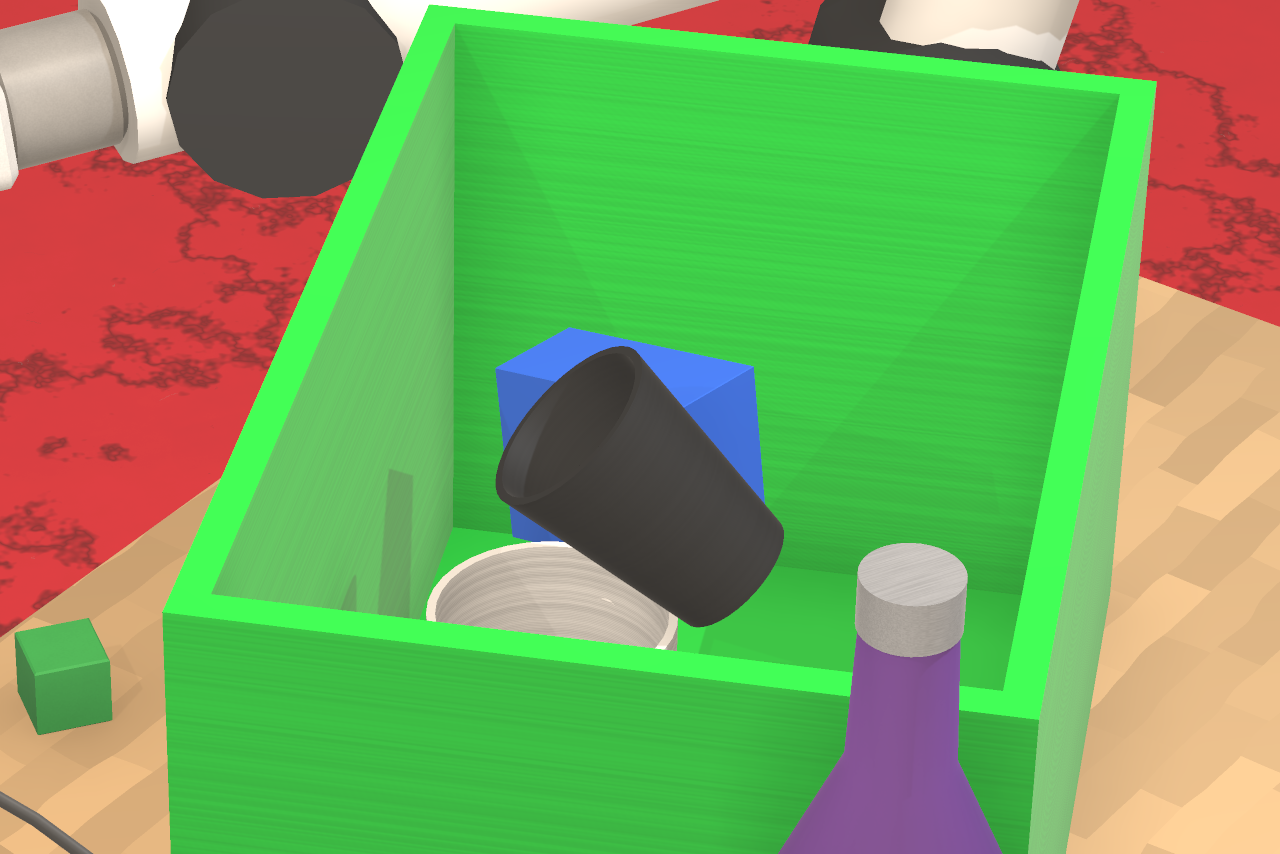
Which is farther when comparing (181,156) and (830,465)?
(181,156)

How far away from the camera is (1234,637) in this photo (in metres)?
1.878

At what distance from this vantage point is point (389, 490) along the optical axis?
1779 millimetres

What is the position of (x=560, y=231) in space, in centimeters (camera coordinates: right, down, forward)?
(-2.9, -7.1, 184.0)

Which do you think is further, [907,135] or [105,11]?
[105,11]

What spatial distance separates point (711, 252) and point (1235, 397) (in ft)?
0.923

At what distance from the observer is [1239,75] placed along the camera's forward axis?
387.8cm

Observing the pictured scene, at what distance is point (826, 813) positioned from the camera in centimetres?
142.0

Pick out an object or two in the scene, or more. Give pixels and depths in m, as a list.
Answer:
- cup (640,489): 1.627 m

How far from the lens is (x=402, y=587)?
71.95 inches

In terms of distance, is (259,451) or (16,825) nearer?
(259,451)

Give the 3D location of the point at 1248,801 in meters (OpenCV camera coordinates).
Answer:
(0.215, 0.132, 1.795)

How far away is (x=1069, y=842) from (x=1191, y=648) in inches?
5.05

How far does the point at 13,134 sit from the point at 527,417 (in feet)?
1.151

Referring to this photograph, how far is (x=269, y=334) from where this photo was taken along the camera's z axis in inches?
139.39

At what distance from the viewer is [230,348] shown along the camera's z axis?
11.563ft

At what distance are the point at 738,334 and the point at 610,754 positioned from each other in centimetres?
37.8

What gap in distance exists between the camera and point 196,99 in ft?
6.385
